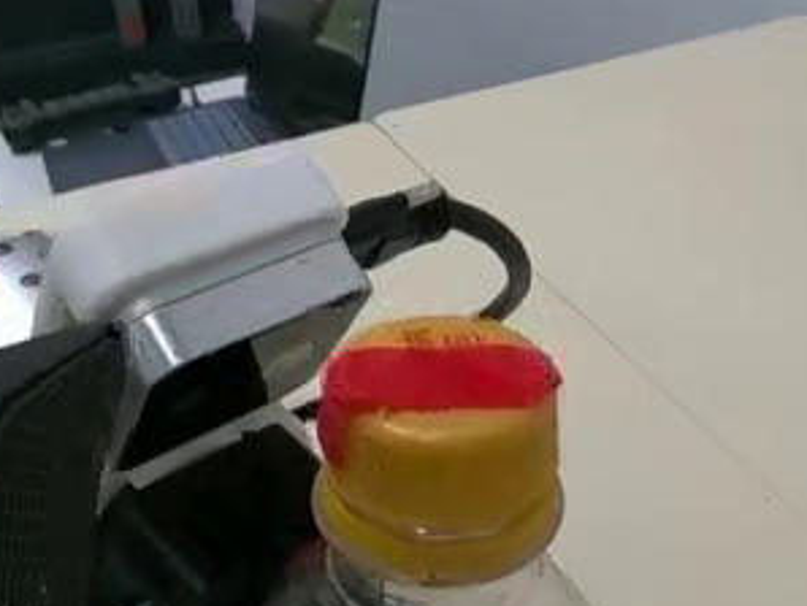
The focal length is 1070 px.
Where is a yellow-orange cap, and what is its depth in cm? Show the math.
Location: (437, 491)
Opposite edges: (323, 450), (556, 450)
Apparent size = 556 − 323 = 233 px
Actual size ≈ 2.6 cm
Depth = focal length × actual size / apparent size = 1070 × 2.6 / 233 = 11.9 cm
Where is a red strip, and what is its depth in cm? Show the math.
Location: (383, 377)
Opposite edges: (320, 415), (534, 349)
Apparent size = √((534 − 320)² + (415 − 349)²) = 224 px
Actual size ≈ 2.6 cm
Depth = focal length × actual size / apparent size = 1070 × 2.6 / 224 = 12.4 cm
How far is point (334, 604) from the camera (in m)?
0.13
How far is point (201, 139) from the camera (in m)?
0.94
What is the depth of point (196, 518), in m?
0.17
